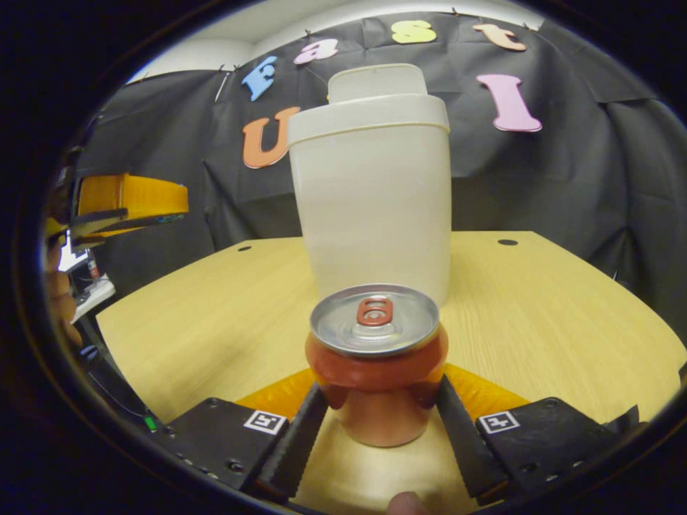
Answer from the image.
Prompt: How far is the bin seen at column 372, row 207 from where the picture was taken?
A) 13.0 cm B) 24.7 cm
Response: B) 24.7 cm

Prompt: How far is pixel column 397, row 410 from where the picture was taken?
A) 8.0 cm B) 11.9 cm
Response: A) 8.0 cm

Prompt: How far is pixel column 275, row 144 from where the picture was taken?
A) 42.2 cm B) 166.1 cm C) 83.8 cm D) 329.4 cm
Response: C) 83.8 cm

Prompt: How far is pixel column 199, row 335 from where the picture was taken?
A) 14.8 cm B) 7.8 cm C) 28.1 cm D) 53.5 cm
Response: C) 28.1 cm

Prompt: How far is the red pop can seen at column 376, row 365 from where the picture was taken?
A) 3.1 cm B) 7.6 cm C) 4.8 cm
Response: B) 7.6 cm

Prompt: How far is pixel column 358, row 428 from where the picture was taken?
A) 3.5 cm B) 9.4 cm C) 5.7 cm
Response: B) 9.4 cm

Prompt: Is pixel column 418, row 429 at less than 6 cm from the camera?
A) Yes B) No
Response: B) No

